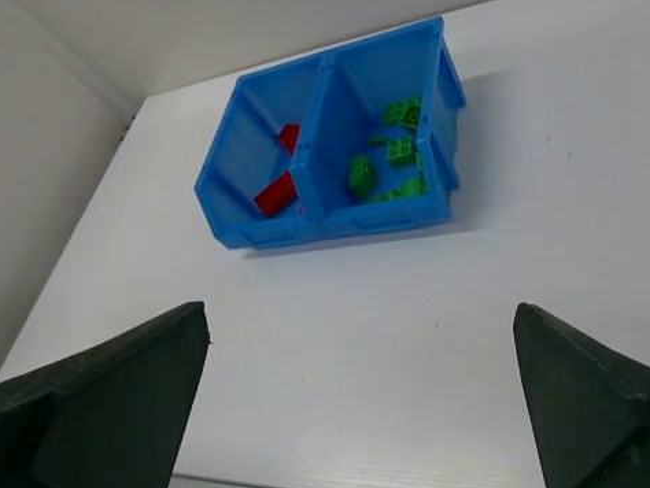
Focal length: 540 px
Q: Which is closer to where the photo was taken from, the surface at (265, 280) or the surface at (140, 204)?
A: surface at (265, 280)
Q: Checking: how far is the surface at (379, 185) from my camera right now (centimeters)? Digits only.
A: 67.5
Q: Seen from the camera, which is farther off, the surface at (195, 362) or the surface at (486, 95)?
A: surface at (486, 95)
Q: How far into the scene is the surface at (305, 76), counting from the camera (centimeters)? Digits only.
A: 73.2
Q: So is the surface at (207, 183) further from the camera than 50 centimeters, would you say?
A: Yes.
Q: How far would I have to move to get from the surface at (207, 183) to the surface at (195, 362) in a straight line (centimeters)? Digits only.
A: 55.7
Q: Any idea how far the surface at (486, 95) is from the surface at (265, 280) (centimeters)? Digits only.
A: 36.8
